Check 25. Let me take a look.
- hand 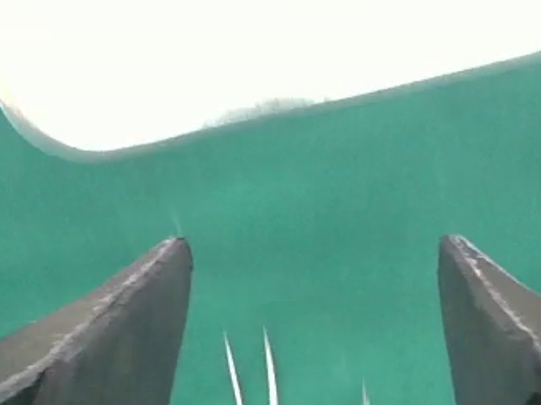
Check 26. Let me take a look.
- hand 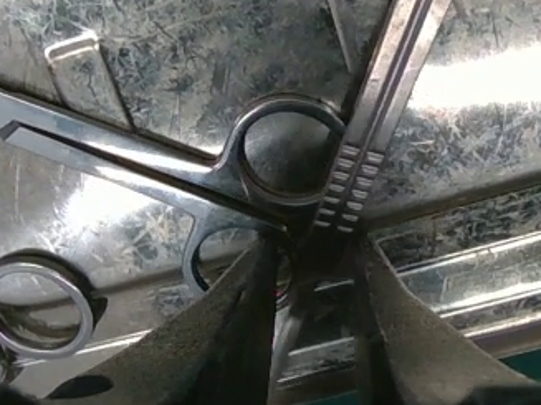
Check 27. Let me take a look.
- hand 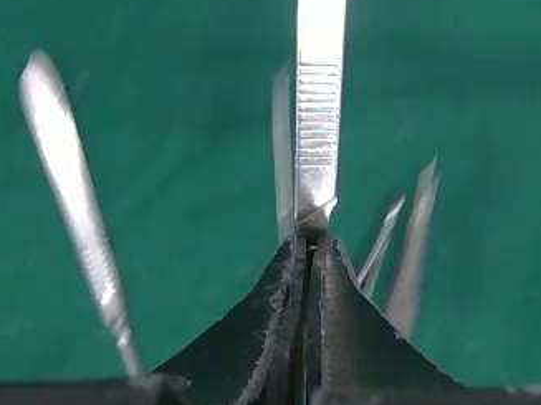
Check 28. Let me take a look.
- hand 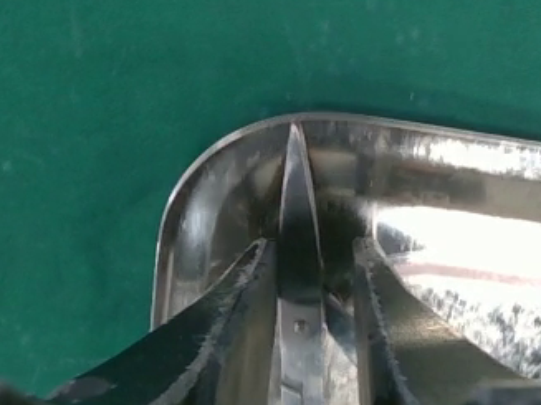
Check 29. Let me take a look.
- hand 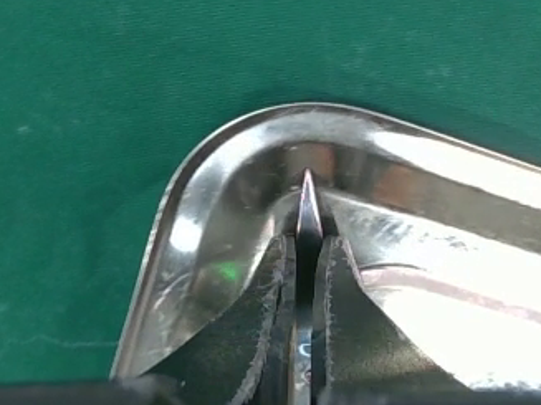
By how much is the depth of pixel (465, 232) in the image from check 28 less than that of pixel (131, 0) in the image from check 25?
3.6 in
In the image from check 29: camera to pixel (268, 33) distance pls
5.4 in
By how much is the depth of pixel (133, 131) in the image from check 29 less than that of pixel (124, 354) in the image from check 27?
5.3 in
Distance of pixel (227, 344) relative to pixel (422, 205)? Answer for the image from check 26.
2.6 in
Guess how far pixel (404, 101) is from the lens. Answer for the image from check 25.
9.7 in
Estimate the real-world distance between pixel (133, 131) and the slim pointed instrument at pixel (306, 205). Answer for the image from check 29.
1.6 in
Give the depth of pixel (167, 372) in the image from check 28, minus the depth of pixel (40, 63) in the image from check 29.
-2.5 in
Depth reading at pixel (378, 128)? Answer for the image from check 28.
5.5 in
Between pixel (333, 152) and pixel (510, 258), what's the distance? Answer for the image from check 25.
3.4 in
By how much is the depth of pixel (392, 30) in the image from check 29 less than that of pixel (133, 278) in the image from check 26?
0.9 in
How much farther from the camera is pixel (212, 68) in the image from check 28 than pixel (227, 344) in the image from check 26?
1.8 in
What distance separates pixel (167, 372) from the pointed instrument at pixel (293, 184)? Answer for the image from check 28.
2.8 in
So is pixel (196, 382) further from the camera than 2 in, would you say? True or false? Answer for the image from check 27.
true
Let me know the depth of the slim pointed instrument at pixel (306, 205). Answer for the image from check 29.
5.7 in
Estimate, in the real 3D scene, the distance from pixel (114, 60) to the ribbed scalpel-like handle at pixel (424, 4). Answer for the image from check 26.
2.5 in
